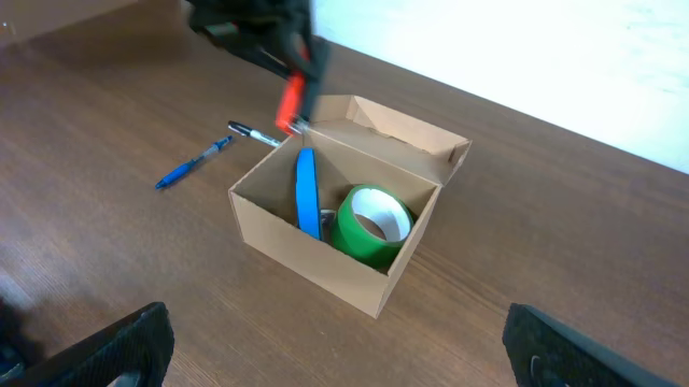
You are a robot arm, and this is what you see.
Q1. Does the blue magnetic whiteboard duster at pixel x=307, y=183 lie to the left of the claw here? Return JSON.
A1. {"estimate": true}

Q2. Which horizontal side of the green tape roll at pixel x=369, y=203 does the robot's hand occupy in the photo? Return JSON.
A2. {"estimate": "left"}

